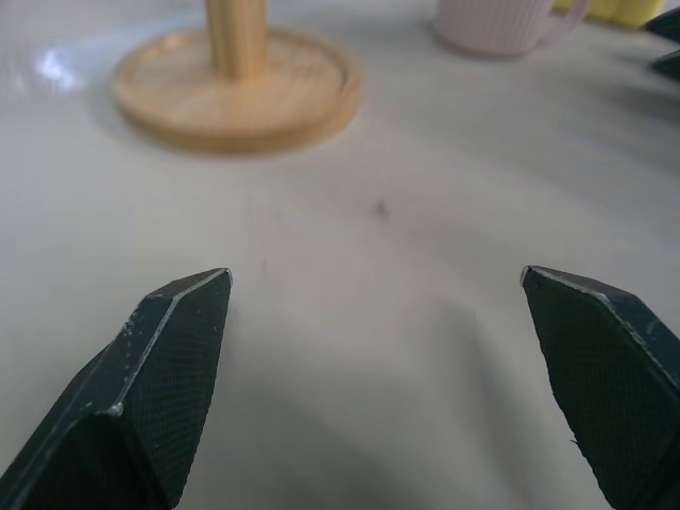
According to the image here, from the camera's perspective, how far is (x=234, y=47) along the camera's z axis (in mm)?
204

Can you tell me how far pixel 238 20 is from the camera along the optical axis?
0.642 feet

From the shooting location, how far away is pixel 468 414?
108mm

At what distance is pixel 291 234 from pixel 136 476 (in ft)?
0.34

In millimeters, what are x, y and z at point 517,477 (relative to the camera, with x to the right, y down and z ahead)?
(41, 52, 97)

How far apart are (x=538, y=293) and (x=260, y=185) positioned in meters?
0.12

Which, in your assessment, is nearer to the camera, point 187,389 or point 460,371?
point 187,389

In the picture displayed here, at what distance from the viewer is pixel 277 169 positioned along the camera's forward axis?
7.33 inches

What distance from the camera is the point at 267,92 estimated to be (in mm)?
207

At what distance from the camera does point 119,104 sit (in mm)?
202

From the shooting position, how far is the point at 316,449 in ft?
0.33

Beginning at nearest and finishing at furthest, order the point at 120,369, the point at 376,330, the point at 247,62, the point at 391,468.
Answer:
the point at 120,369, the point at 391,468, the point at 376,330, the point at 247,62

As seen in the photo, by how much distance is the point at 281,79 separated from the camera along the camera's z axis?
0.22 m

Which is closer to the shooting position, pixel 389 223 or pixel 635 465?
pixel 635 465

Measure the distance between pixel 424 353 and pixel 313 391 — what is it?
3.4cm

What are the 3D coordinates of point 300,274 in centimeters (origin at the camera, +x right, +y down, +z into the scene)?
(-1.3, 0.6, 14.2)

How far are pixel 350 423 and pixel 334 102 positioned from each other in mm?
155

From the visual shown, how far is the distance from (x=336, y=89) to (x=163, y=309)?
0.580ft

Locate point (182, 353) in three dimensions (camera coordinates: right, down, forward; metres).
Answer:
(-0.027, 0.017, 0.072)

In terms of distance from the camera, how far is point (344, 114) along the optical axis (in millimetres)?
212

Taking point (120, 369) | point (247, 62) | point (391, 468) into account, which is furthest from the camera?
point (247, 62)

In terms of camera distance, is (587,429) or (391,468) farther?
(391,468)

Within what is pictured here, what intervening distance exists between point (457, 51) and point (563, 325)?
0.26m
